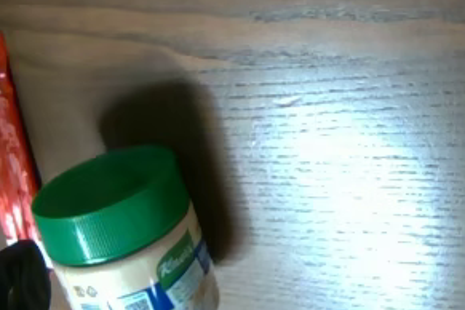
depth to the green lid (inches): 8
